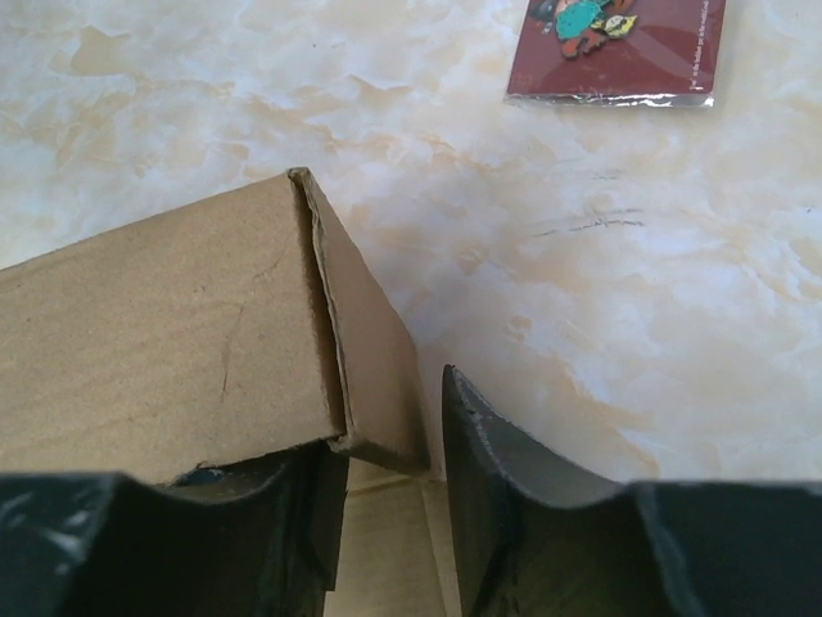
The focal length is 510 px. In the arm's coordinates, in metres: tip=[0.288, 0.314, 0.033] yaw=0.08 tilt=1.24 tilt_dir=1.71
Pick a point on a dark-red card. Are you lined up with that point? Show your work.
Dark-red card: at (586, 50)
Spot straight below the gripper: (398, 381)
Offset right in the image ≈ 0.069 m
Offset up in the image ≈ 0.121 m
Image right, in the arm's axes = (cos(yaw), sin(yaw)) = (cos(0.08), sin(0.08)) = (0.997, 0.080)
Image up, in the arm's axes = (-sin(yaw), cos(yaw)) = (-0.080, 0.997)
Move = offset right × image right + offset up × image up = 0.069 × (0.997, 0.080) + 0.121 × (-0.080, 0.997) = (0.059, 0.126) m
Target = tip + move = (0.288, 0.314) + (0.059, 0.126) = (0.347, 0.440) m
Length of the move = √(0.059² + 0.126²) = 0.139 m
Lined up (within 0.02 m)? 0.139 ≥ 0.02, so no
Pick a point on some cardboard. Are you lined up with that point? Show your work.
Cardboard: at (221, 330)
Spot straight below the gripper: (398, 381)
Offset right in the image ≈ -0.014 m
Offset up in the image ≈ -0.008 m (measured in the arm's xy plane; from this camera angle, the point appears above the landing spot)
Image right, in the arm's axes = (cos(yaw), sin(yaw)) = (cos(0.08), sin(0.08)) = (0.997, 0.080)
Image up, in the arm's axes = (-sin(yaw), cos(yaw)) = (-0.080, 0.997)
Move = offset right × image right + offset up × image up = -0.014 × (0.997, 0.080) + (-0.008) × (-0.080, 0.997) = (-0.013, -0.009) m
Target = tip + move = (0.288, 0.314) + (-0.013, -0.009) = (0.275, 0.305) m
Length of the move = √((-0.013)² + (-0.009)²) = 0.016 m
Lined up (within 0.02 m)? 0.016 < 0.02, so yes
